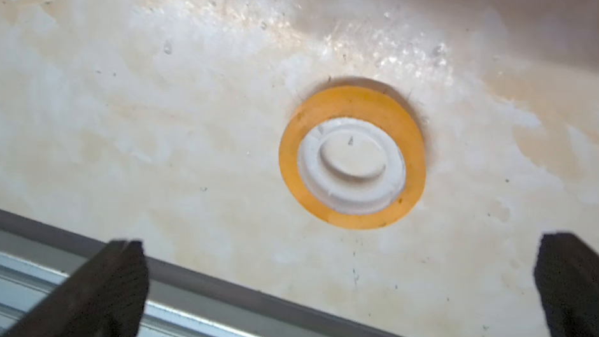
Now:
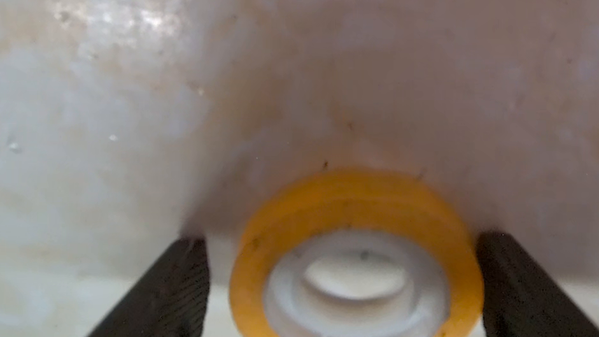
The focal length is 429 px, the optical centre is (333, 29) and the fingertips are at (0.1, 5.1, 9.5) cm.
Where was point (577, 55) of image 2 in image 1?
[471, 27]
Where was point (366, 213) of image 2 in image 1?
[361, 110]
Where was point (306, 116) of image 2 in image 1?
[319, 47]
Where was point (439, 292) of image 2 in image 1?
[399, 172]
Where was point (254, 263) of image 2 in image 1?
[295, 131]
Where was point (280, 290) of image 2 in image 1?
[307, 153]
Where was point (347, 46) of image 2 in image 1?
[343, 9]
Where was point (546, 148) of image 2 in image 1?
[457, 83]
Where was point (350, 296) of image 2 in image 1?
[344, 170]
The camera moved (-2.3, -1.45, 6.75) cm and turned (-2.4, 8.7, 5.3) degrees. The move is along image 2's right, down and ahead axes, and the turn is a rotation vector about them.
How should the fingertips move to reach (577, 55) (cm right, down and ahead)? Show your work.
Same point in image 1: (471, 27)
Lens distortion: small
With the camera's turn undone = (471, 27) rotated by (2.4, -8.7, -5.3) degrees = (401, 0)
Parallax in x = 401 - 577 = -176 px
Pixels from centre = 401 - 333 = 68 px
Depth = (focal length * move right - pixels from centre * move ahead) / parallax = (429 * (-2.3) - 68 * 6.75) / (-176) = (-986.7 - 459) / (-176) = -1445.7 / (-176) = 8.2 cm
Right of the camera = (x - centre x) * depth / focal length = (577 - 333) * 8.2 / 429 = 4.7 cm
Down from the camera = (y - centre y) * depth / focal length = (55 - 29) * 8.2 / 429 = 0.5 cm
Offset = (right, down, depth) - fingertips = (4.7, 0.5, 8.2) - (0.1, 5.1, 9.5) = (4.6, -4.6, -1.3) cm
Would closing now pinch that exact spot? no
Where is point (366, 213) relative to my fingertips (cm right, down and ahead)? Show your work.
Same point in image 1: (361, 110)
Lens distortion: small
With the camera's turn undone = (361, 110) rotated by (2.4, -8.7, -5.3) degrees = (302, 92)
Parallax in y = 92 - 213 = -121 px
Pixels from centre = 92 - 29 = 63 px
Depth = (focal length * move down - pixels from centre * move ahead) / parallax = (429 * (-1.45) - 63 * 6.75) / (-121) = (-622.05 - 425.25) / (-121) = -1047.3 / (-121) = 8.7 cm
Right of the camera ~ 0.7 cm
Down from the camera ~ 3.5 cm
Offset = (right, down, depth) - fingertips = (0.7, 3.5, 8.7) - (0.1, 5.1, 9.5) = (0.6, -1.6, -0.8) cm
Would closing now pinch that exact spot? maybe
